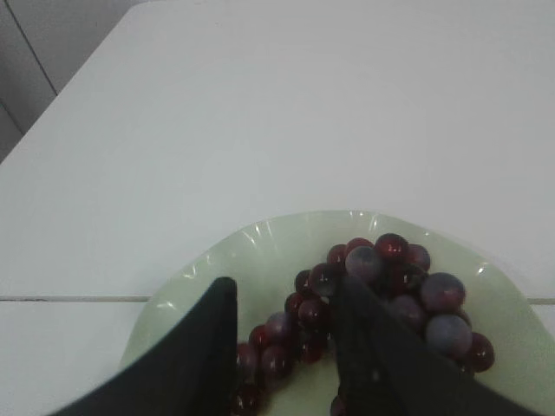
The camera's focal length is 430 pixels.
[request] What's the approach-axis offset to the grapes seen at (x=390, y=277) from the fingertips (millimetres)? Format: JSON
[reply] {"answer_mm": 89}
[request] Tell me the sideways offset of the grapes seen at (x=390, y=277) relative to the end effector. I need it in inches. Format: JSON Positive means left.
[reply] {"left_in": -2.1}
